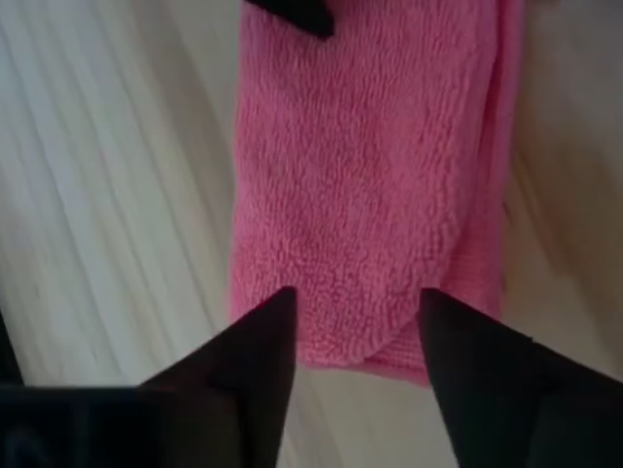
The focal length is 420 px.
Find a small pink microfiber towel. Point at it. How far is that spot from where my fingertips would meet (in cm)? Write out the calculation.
Where the fingertips would meet: pixel (367, 311), depth ≈ 11.0 cm
Small pink microfiber towel: pixel (375, 105), depth ≈ 13.3 cm
Forward = object depth − fingertip depth = 13.3 − 11.0 = 2.3 cm
Right of the fingertips ≈ 0.5 cm
Down from the fingertips ≈ -6.1 cm
Distance = √(forward² + right² + down²) = √(2.3² + 0.5² + (-6.1)²) = 6.5 cm
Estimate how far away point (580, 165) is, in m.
0.13
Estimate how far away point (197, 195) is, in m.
0.21
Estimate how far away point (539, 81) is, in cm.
13.3
